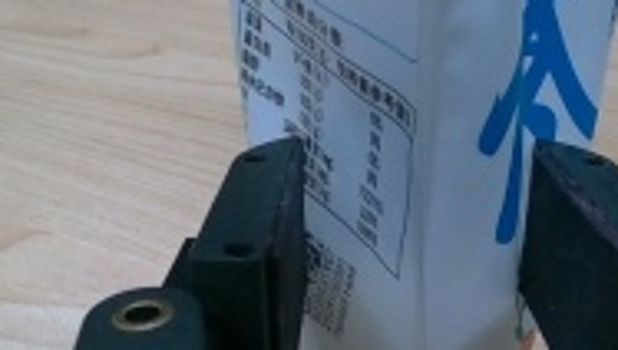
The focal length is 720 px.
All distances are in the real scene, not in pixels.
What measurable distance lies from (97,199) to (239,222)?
15.5cm

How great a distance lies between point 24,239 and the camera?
0.706 ft

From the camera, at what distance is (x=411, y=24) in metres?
0.079

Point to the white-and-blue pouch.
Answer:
(411, 77)

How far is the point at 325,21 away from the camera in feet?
0.298

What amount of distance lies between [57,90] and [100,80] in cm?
1.5

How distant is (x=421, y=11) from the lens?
77 millimetres

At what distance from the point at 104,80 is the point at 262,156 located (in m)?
0.185

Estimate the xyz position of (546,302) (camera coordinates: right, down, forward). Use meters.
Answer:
(0.031, 0.017, 0.092)

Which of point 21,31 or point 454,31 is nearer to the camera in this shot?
point 454,31

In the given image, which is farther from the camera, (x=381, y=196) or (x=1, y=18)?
(x=1, y=18)

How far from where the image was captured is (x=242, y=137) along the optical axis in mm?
246

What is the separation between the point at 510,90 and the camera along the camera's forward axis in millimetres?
84

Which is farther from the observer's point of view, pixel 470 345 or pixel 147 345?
pixel 470 345

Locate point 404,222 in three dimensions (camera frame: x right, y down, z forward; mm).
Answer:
(12, 6, 90)

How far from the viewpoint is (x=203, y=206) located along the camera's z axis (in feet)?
0.733

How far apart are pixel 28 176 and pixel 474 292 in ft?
0.585

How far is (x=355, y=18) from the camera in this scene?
8.6 centimetres
